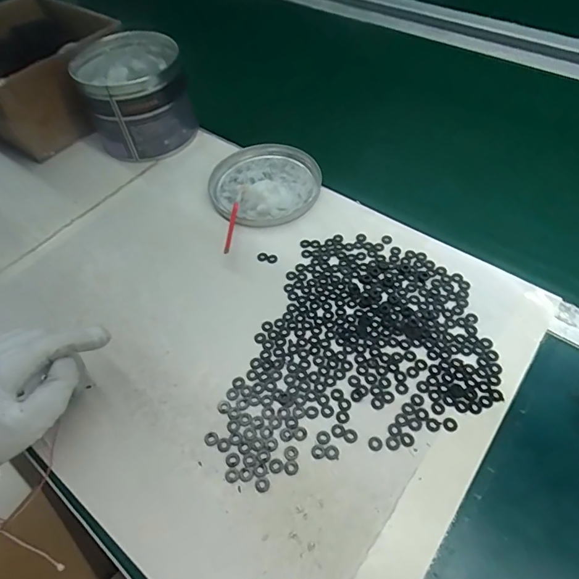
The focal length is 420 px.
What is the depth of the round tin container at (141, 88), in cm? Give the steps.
Endpoints: (111, 34), (168, 154)
Actual size: about 17.5 cm
Size in pixels = sqrt((168 - 111)^2 + (154 - 34)^2) = 133 px
Depth = focal length * actual size / size in pixels = 420 * 17.5 / 133 = 55.3 cm
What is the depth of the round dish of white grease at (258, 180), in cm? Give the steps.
Endpoints: (208, 185), (321, 185)
Actual size: about 13.6 cm
Size in pixels = 321 - 208 = 113 px
Depth = focal length * actual size / size in pixels = 420 * 13.6 / 113 = 50.5 cm
